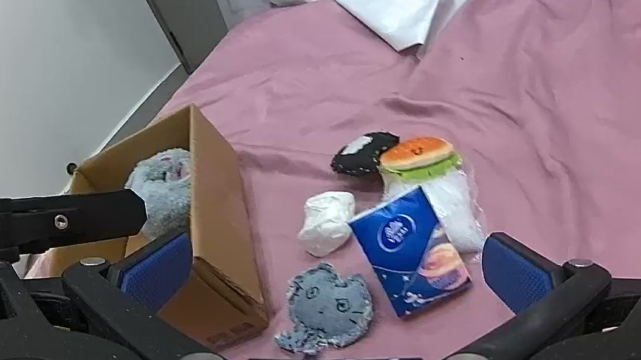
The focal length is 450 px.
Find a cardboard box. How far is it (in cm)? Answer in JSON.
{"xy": [220, 307], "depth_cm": 27.9}
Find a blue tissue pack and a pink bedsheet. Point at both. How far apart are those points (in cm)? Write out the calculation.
Blue tissue pack: pixel (419, 269), depth ≈ 26.2 cm
Pink bedsheet: pixel (618, 129), depth ≈ 31.5 cm
Difference across the image ≈ 19.6 cm
Depth difference = 31.5 - 26.2 = 5.3 cm
Distance = sqrt(difference across the image^2 + depth difference^2) = sqrt(19.6^2 + 5.3^2) = 20.3 cm
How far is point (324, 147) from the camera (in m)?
0.434
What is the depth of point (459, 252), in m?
0.287
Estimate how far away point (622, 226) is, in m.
0.253
